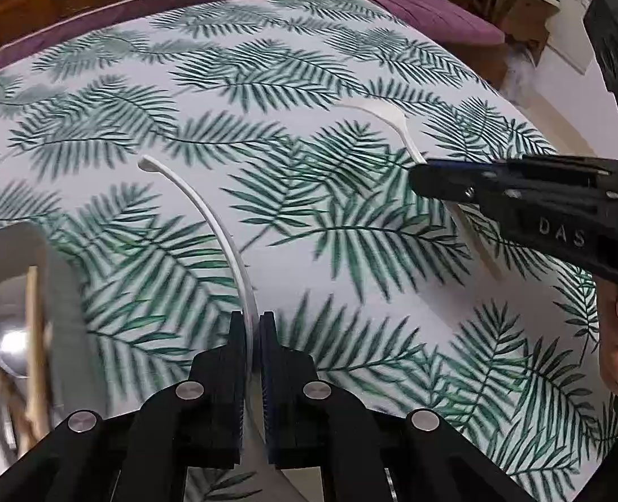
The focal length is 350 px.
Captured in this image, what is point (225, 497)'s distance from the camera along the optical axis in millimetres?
150

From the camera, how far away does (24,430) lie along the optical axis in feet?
0.45

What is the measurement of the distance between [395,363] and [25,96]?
519 millimetres

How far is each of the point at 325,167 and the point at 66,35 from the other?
3.008 feet

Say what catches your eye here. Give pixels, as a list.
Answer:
- white utensil (236,264)

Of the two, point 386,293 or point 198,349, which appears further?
point 386,293

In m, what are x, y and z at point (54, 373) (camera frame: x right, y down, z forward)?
(-0.117, 0.061, 0.124)

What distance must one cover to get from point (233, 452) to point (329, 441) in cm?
2.2

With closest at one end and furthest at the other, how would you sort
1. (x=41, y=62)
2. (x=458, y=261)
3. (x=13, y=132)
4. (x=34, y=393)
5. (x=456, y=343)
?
(x=34, y=393) < (x=456, y=343) < (x=458, y=261) < (x=13, y=132) < (x=41, y=62)

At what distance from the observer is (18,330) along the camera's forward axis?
154mm

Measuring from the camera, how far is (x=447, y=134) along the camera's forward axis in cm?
33.1

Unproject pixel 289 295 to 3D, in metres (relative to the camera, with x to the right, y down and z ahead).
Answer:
(-0.012, 0.028, 0.220)

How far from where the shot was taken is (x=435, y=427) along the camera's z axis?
71 mm

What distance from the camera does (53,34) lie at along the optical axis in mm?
653

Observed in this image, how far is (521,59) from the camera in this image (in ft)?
4.12

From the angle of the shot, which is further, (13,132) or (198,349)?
(13,132)

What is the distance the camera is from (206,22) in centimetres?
43.2

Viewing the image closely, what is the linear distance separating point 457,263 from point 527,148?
22.9cm
